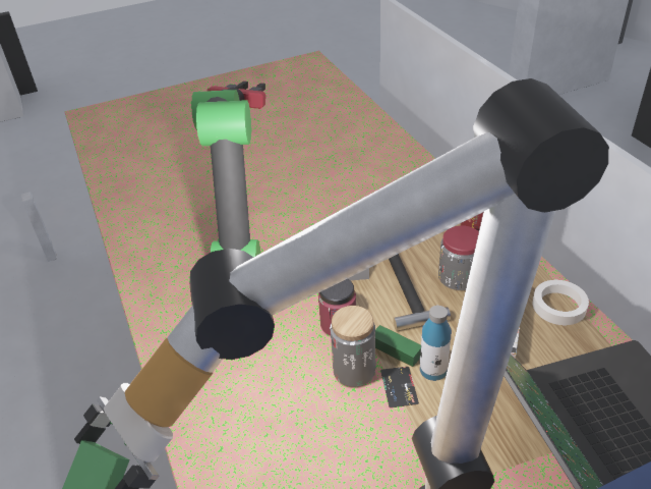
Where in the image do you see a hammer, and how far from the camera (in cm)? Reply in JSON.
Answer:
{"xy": [411, 299], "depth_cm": 133.8}

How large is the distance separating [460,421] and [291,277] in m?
0.29

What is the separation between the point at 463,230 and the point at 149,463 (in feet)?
2.76

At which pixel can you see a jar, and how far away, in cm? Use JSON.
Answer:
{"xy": [353, 345], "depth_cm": 113.0}

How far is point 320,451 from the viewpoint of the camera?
43.75 inches

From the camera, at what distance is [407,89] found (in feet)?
7.61

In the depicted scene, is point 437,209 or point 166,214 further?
point 166,214

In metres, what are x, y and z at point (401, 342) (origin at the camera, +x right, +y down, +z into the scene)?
(0.142, 0.184, 1.246)

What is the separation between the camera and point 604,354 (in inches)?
48.11

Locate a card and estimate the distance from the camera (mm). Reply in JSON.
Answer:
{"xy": [399, 387], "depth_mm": 1202}

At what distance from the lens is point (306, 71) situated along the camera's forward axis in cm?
218.7

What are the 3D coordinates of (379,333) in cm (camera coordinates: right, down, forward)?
(10.4, 17.0, 126.6)

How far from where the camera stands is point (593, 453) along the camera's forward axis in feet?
3.51

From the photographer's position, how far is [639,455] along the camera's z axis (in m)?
1.06

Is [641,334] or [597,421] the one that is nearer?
[597,421]

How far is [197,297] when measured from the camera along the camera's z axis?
0.70 metres

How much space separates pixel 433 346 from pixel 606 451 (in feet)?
1.04

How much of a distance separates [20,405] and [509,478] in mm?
1795

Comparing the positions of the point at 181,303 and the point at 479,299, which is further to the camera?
the point at 181,303

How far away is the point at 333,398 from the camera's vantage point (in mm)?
1191
